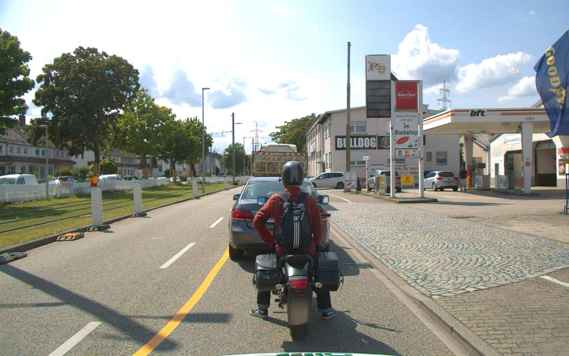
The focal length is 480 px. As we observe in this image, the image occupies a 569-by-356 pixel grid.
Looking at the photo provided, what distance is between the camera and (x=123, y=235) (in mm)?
12740

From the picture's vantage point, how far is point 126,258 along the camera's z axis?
360 inches

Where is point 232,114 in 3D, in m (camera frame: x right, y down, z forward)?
(-8.31, -8.44, 69.89)

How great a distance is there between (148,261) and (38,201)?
24279 millimetres

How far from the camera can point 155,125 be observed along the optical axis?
56961 mm

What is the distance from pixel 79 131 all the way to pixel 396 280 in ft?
121

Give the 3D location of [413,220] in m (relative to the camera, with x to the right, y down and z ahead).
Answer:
(3.84, 1.33, 14.76)

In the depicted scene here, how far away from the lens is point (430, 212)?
57.0 feet

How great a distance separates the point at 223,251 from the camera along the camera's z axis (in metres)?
9.76

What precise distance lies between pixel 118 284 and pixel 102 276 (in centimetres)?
71

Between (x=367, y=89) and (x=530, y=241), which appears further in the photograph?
(x=367, y=89)

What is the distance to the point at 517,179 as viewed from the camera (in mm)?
30180

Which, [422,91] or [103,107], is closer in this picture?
[422,91]

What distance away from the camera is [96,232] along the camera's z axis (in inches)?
542

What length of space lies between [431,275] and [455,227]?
5823 mm

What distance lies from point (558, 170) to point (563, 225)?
2911 cm

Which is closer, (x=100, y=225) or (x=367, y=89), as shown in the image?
(x=100, y=225)

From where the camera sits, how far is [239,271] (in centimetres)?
772

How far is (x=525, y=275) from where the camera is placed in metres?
6.83

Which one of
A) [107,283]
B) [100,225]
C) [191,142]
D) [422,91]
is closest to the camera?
[107,283]

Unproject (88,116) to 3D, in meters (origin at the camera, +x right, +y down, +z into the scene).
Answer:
(-16.14, -4.52, 38.48)

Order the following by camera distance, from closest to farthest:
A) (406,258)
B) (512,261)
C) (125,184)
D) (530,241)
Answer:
(512,261) < (406,258) < (530,241) < (125,184)

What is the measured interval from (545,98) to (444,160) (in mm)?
44097
